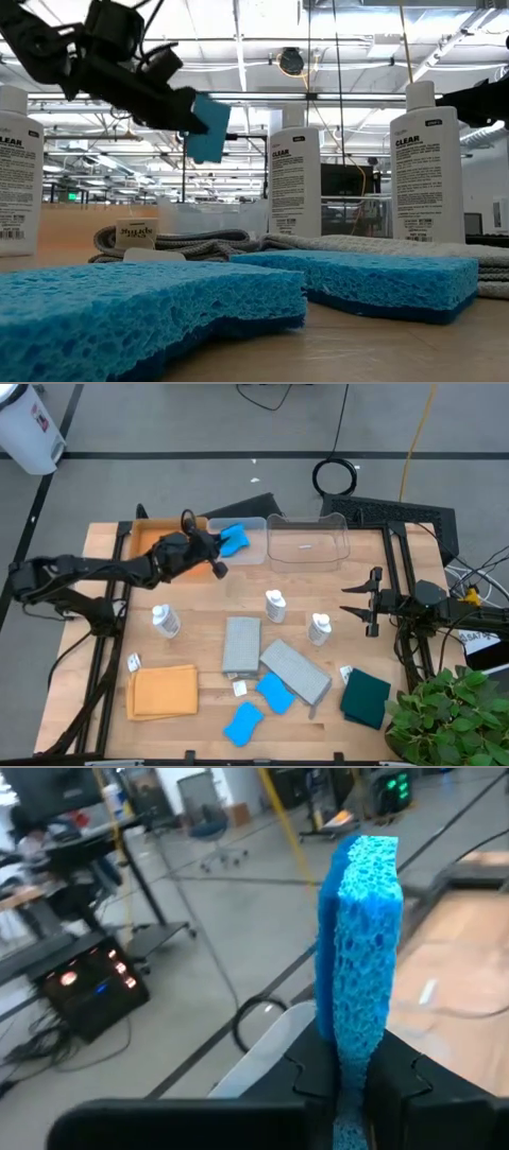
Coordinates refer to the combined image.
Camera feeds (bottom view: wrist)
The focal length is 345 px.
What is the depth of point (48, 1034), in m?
2.12
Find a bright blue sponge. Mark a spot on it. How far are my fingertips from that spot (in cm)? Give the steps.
Where the fingertips would meet: at (338, 1022), depth ≈ 11.0 cm
Bright blue sponge: at (362, 937), depth ≈ 6.9 cm
Forward = object depth − fingertip depth = 6.9 − 11.0 = -4.1 cm
Right of the fingertips ≈ 0.1 cm
Down from the fingertips ≈ -2.4 cm
Straight-line distance = √(forward² + right² + down²) = √((-4.1)² + 0.1² + (-2.4)²) = 4.8 cm
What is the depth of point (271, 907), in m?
3.07
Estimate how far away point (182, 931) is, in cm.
311.8
